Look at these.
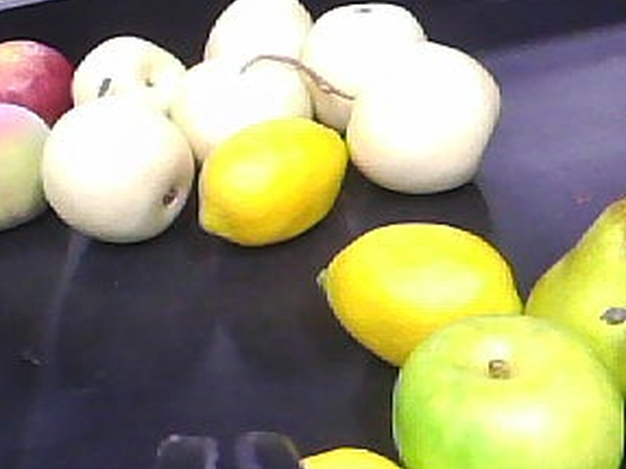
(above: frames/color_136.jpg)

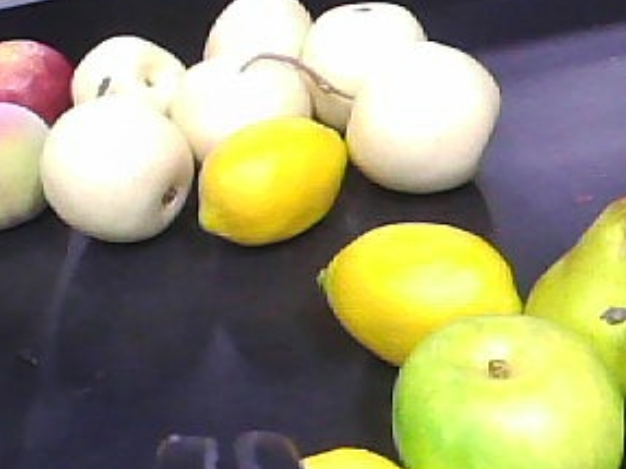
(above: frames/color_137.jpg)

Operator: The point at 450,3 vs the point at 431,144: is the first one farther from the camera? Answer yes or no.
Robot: yes
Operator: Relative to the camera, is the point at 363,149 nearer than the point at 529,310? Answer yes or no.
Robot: no
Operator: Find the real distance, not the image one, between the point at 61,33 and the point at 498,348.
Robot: approx. 20.2 inches
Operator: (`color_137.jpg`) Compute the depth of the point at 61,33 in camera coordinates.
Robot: approx. 31.4 inches
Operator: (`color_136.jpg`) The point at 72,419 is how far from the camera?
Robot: approx. 19.5 inches
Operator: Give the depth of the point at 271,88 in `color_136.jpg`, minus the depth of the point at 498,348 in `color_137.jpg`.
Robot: 8.8 inches
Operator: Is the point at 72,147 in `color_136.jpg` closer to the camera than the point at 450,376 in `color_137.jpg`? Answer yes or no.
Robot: no
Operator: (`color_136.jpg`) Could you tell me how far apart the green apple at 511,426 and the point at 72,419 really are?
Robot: approx. 8.8 inches
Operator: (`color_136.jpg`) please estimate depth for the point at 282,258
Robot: approx. 22.9 inches
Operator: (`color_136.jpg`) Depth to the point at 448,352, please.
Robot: approx. 15.6 inches
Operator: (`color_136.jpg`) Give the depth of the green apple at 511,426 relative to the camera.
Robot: approx. 14.3 inches
